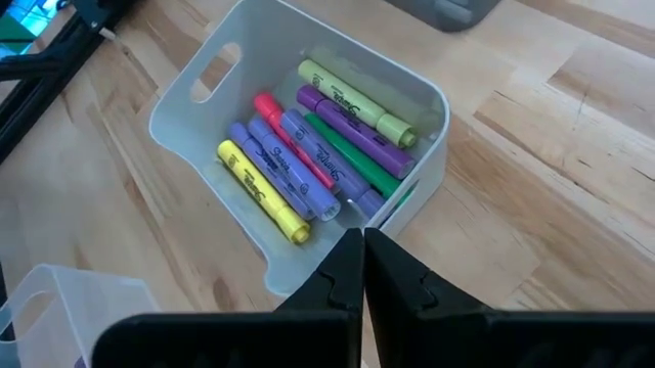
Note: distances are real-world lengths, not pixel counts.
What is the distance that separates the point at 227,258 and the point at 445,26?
0.877 feet

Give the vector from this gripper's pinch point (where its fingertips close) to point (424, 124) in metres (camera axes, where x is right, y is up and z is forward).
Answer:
(0.051, 0.060, 0.115)

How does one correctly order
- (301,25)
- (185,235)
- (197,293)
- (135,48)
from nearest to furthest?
(301,25) → (197,293) → (185,235) → (135,48)

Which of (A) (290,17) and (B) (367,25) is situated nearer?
(A) (290,17)

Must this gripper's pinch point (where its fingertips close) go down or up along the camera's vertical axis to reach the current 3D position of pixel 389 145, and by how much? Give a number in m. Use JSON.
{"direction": "up", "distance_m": 0.047}

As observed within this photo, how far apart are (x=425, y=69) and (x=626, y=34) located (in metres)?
0.128

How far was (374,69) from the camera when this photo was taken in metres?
0.211

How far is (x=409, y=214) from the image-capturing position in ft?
0.731

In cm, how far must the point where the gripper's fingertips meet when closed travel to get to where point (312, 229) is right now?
15.4

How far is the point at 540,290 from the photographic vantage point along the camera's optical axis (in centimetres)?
19.5

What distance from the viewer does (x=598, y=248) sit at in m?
0.190

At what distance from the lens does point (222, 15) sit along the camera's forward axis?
0.392 metres

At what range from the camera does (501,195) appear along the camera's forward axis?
0.218 metres

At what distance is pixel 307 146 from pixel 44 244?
1.279ft

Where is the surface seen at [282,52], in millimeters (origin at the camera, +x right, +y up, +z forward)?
(-44, 117, 291)

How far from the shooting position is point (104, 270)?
1.156 ft

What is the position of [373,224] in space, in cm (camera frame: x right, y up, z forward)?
(2.0, -1.9, 16.5)

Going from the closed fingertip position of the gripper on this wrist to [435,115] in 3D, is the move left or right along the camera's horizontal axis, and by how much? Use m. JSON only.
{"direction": "right", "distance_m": 0.049}

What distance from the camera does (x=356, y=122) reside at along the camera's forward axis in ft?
0.833

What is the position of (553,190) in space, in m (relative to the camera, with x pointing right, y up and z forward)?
(0.138, -0.003, 0.207)

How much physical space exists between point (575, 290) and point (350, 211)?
5.78 inches

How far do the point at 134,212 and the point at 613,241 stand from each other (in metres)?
0.413

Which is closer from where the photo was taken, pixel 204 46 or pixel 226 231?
pixel 204 46

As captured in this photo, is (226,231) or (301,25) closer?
(301,25)

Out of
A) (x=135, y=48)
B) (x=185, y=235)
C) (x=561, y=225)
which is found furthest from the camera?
(x=135, y=48)

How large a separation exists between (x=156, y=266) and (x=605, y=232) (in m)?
0.362

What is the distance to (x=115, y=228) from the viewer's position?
1.195 feet
